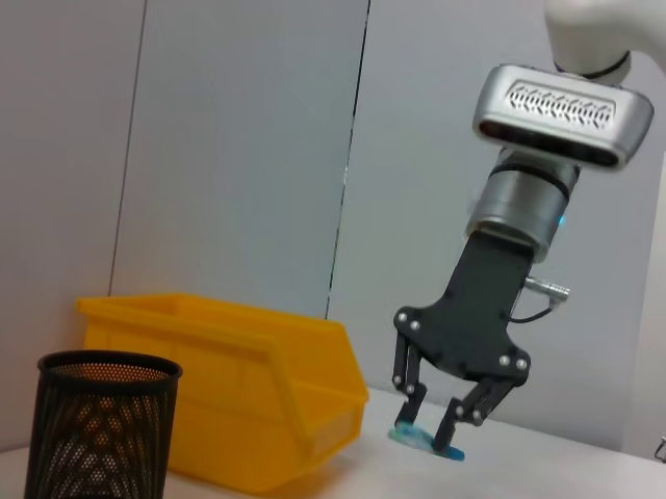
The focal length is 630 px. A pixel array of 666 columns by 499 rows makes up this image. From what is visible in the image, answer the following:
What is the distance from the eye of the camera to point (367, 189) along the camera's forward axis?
916mm

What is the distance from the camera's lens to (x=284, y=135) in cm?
79.0

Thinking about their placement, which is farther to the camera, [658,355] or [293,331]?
[658,355]

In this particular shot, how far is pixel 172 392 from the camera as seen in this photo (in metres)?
0.380

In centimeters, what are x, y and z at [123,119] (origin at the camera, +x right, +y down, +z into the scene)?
(-17.9, -11.8, 56.4)

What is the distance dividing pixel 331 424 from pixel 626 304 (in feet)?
1.477

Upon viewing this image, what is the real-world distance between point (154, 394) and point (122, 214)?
0.258 m

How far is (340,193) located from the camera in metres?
0.935

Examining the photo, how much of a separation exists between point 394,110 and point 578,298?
354 millimetres

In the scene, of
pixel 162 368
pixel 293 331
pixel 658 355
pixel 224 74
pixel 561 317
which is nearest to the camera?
pixel 162 368

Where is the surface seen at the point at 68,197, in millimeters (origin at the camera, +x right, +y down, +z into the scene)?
(-211, -45, 523)

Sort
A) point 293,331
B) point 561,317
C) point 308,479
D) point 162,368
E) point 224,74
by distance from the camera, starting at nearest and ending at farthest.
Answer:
point 162,368, point 308,479, point 293,331, point 224,74, point 561,317

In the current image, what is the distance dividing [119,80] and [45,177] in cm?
11.2

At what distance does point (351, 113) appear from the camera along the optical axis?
92.8 centimetres

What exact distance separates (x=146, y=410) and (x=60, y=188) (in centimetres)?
23.8

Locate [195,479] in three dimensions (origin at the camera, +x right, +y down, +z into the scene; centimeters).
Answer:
(-10.2, 17.7, 49.6)

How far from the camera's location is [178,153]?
0.630 meters

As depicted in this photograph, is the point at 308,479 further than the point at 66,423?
Yes

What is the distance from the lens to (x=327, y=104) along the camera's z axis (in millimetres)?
867

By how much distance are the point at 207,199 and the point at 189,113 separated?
0.304ft

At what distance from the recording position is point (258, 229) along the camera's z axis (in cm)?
76.9

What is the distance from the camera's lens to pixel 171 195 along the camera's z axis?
0.630 m

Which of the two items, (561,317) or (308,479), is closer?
(308,479)
